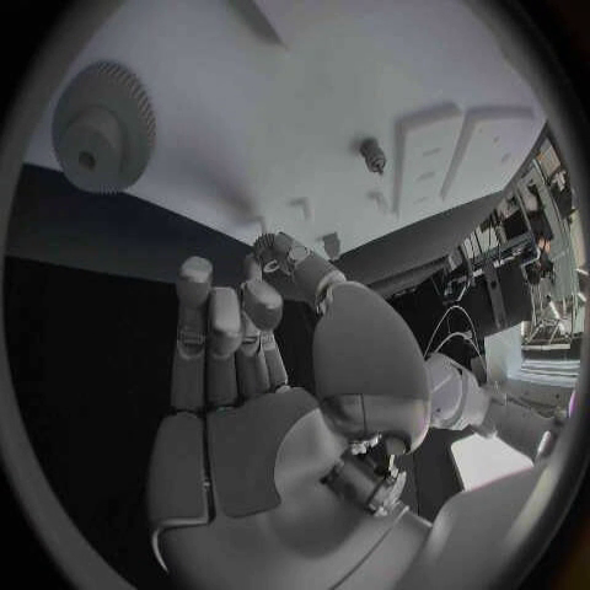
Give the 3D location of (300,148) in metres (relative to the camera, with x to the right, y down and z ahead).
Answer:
(0.007, -0.072, 0.087)

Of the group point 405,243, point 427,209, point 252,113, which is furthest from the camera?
point 405,243

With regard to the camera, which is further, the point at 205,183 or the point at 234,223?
the point at 234,223

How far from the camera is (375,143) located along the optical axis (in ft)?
0.275

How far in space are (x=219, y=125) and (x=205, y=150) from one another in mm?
15

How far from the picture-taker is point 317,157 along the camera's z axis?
9.6 cm

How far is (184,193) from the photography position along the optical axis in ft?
0.307

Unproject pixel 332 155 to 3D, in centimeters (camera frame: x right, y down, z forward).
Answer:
(2.9, -7.5, 9.5)

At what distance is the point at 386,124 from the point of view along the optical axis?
2.88 inches

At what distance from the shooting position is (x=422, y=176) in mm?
109

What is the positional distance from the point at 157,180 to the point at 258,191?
0.234ft

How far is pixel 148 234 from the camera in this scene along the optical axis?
0.117 meters

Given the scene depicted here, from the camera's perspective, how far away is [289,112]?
6.6 centimetres

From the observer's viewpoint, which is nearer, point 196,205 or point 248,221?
point 196,205

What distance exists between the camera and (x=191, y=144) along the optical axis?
66mm

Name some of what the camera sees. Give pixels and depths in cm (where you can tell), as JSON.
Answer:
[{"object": "board", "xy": [246, 74]}, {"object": "grey gear", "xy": [105, 127]}, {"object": "peg", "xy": [373, 153], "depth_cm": 8.3}]

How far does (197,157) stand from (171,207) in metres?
0.044

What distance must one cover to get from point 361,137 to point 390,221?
0.141 metres
